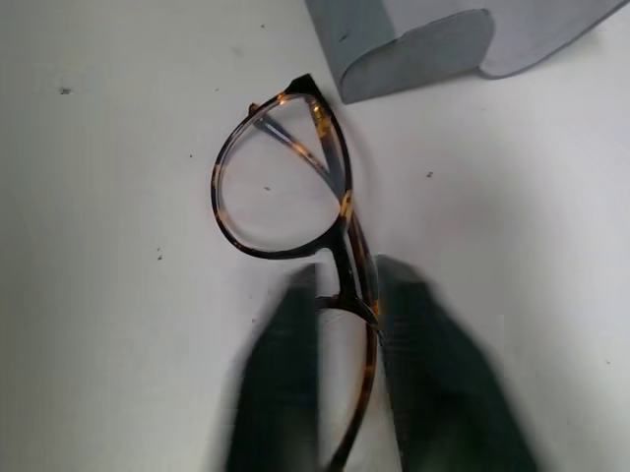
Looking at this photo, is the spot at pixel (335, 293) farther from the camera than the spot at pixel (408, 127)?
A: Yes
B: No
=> B
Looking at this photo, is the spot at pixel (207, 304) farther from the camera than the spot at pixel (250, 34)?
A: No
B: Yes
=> A
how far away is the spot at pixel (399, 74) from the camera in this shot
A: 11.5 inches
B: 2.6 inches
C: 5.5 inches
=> C
